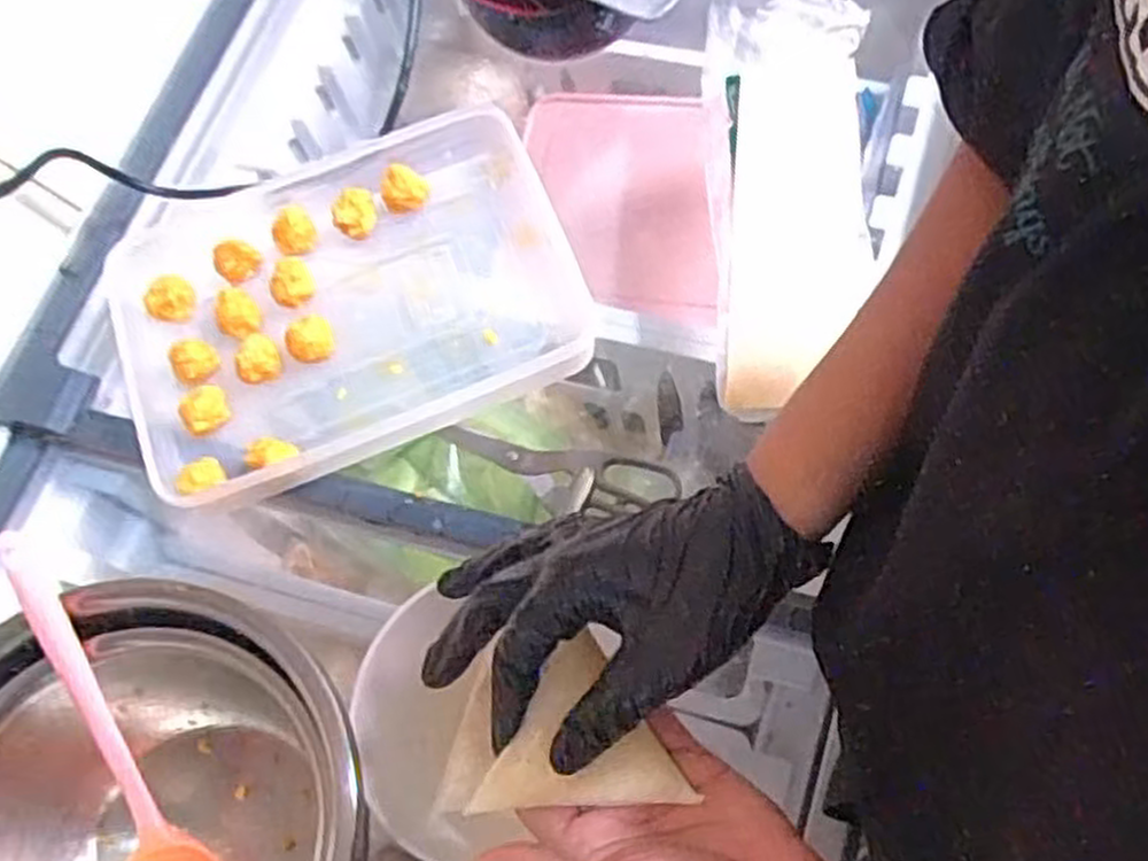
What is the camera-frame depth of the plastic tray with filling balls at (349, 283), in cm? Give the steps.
Opposite edges: (125, 384), (567, 236)
Real span across the view ≈ 31.3 cm
Span in pixels = sqrt((567 - 125)^2 + (384 - 236)^2) = 466 px
Focal length ≈ 910 px
Depth = focal length * real span / span in pixels = 910 * 31.3 / 466 = 61.1 cm
